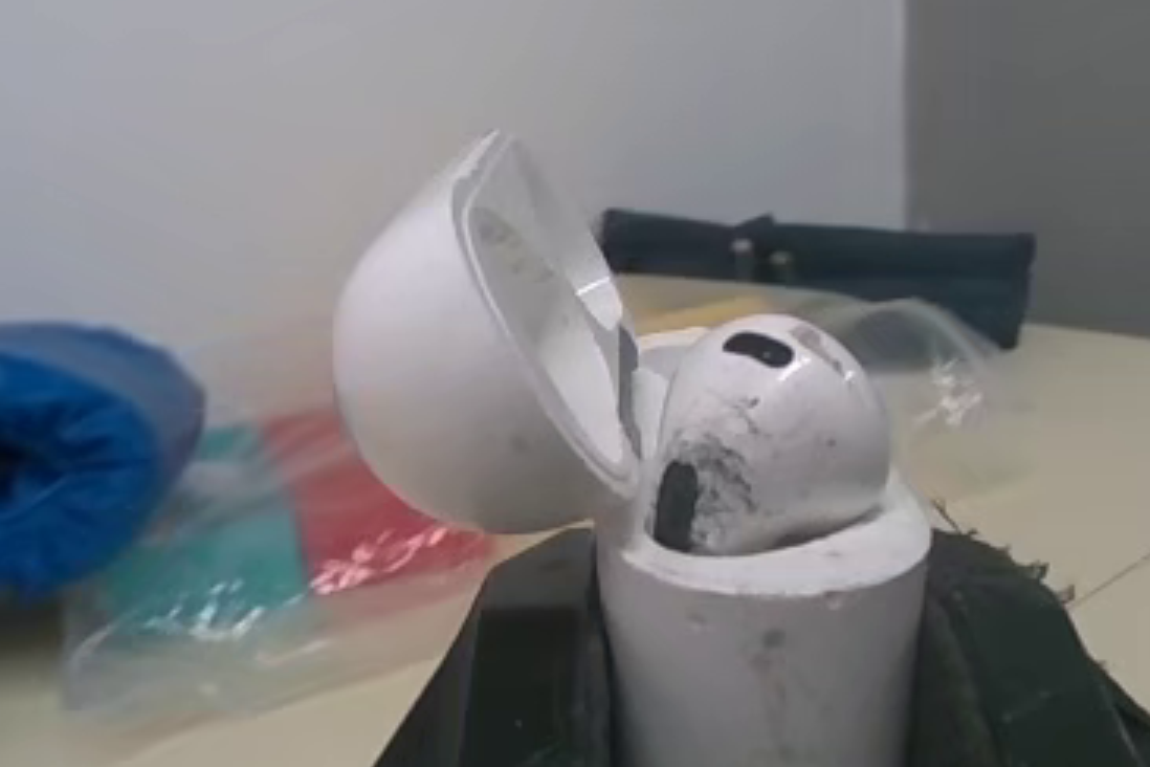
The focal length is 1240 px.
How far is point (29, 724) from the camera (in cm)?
38.5
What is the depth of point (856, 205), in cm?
92.1
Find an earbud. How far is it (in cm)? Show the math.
Pixel: (777, 435)
Opposite edges: (767, 548), (779, 319)
Span in pixels = √((779 − 767)² + (548 − 319)²) = 229 px
Physical span ≈ 1.4 cm
Depth = focal length × physical span / span in pixels = 1240 × 1.4 / 229 = 7.6 cm
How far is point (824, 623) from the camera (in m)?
0.069
